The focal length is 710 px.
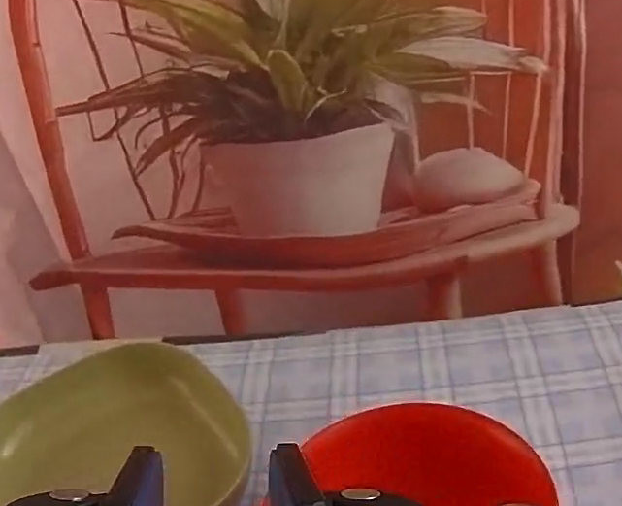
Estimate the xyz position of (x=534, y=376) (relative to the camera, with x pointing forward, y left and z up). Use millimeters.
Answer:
(378, -122, -65)

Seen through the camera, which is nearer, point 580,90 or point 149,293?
point 580,90

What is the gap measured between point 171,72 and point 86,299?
0.24m

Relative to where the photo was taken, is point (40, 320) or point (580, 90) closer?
point (580, 90)

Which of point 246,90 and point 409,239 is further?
point 409,239

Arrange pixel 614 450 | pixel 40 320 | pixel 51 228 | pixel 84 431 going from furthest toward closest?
pixel 40 320 > pixel 51 228 > pixel 84 431 > pixel 614 450

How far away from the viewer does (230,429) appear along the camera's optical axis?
0.34 meters

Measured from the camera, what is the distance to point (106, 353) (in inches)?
15.75

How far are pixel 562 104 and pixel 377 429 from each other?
319 millimetres

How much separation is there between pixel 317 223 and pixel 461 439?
0.29 metres

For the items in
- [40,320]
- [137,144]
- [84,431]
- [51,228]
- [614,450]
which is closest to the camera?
[614,450]

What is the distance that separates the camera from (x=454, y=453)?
293mm

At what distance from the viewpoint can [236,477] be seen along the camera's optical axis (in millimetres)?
322

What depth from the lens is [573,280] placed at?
598 mm

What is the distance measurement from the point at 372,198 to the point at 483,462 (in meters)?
0.29

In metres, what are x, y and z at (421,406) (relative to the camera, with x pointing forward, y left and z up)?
(0.306, -0.048, -0.065)

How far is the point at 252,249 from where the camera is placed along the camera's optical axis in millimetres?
578

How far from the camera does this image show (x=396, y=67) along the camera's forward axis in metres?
0.49

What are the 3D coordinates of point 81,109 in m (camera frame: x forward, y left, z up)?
(0.514, 0.168, 0.108)

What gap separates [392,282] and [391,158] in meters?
0.11

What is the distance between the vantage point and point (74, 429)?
1.249 ft

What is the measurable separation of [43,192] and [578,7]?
43.3 cm

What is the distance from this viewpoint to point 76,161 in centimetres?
54.2
